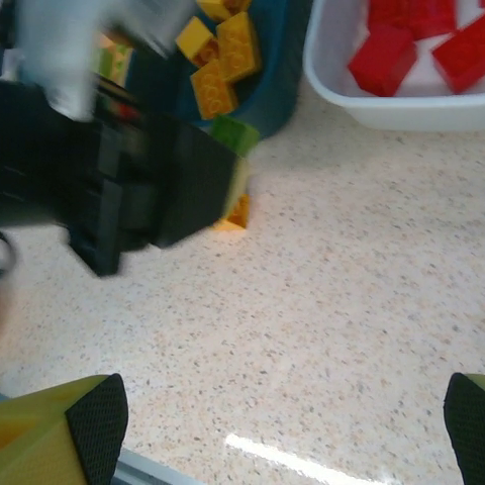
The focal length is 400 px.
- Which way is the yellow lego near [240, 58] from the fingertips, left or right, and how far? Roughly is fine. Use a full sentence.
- Compared with the fingertips, the yellow lego near [240, 58] sits off to the side by 4 centimetres left.
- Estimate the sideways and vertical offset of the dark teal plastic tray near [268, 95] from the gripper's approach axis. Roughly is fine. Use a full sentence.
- The in-plane displacement from the gripper axis to the dark teal plastic tray near [268, 95] amounts to 1 centimetre left and 4 centimetres up.
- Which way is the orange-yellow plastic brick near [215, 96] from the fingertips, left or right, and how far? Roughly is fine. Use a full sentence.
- Compared with the fingertips, the orange-yellow plastic brick near [215, 96] sits off to the side by 6 centimetres left.
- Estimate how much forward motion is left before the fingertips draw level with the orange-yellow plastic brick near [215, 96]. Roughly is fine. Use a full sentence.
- Ignoring sideways offset, the orange-yellow plastic brick near [215, 96] is ahead of the fingertips along the gripper's axis by 32 centimetres.
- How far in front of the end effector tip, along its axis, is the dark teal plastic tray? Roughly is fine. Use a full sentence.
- Depth-wise, along the approach, the dark teal plastic tray lies in front of the fingers by 25 centimetres.
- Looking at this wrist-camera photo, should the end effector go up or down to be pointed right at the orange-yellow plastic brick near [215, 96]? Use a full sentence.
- In image space, the end effector points at the orange-yellow plastic brick near [215, 96] after moving up.
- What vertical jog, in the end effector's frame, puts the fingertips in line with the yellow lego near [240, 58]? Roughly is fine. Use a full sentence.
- The up/down move of the end effector in its own frame that lines it up with the yellow lego near [240, 58] is 7 centimetres up.
